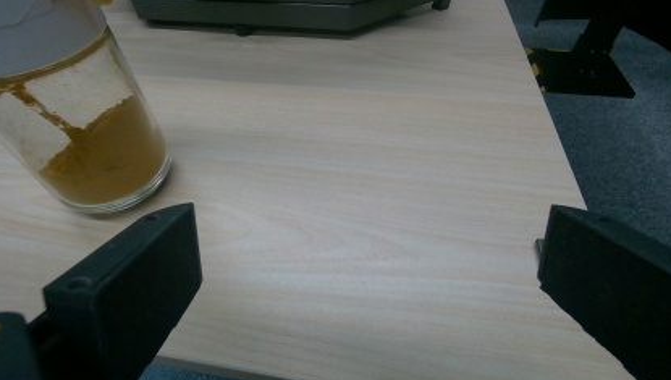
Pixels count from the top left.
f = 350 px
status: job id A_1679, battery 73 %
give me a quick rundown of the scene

The view is over a pale wood-look table with dark gripper jaws at the lower left and right. A clear container with brownish-orange powder sits at the left, and part of a black object shows at the top. Dark carpet and a black stand are visible past the table's right edge.

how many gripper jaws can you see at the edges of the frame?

Two gripper jaws are visible, one on each side.

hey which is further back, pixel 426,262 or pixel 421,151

Pixel 421,151

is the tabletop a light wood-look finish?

Yes, light wood grain.

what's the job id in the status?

The job id is A_1679.

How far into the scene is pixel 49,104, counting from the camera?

Approx. 0.12 metres

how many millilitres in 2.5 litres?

2.5 litres is 2500 millilitres.

